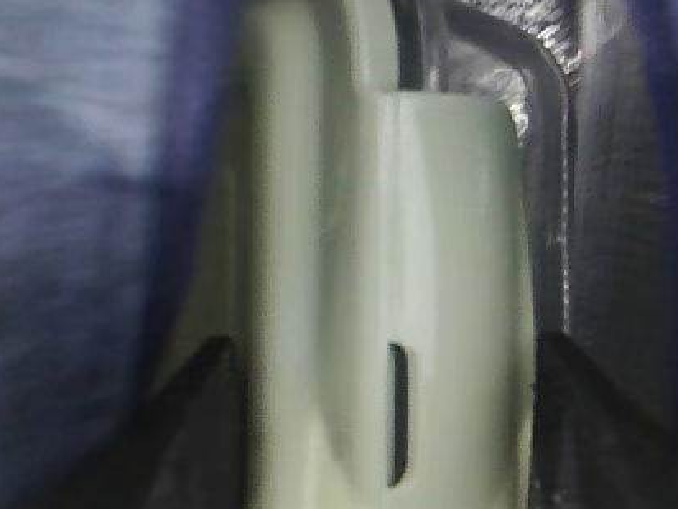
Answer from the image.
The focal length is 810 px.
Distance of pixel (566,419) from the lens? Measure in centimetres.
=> around 9.9 centimetres
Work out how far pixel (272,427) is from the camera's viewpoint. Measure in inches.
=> around 4.2 inches
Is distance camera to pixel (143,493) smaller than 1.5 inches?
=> nope
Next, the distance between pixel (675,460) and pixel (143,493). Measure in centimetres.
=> around 5.4 centimetres
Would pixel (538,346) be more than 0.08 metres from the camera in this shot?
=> yep
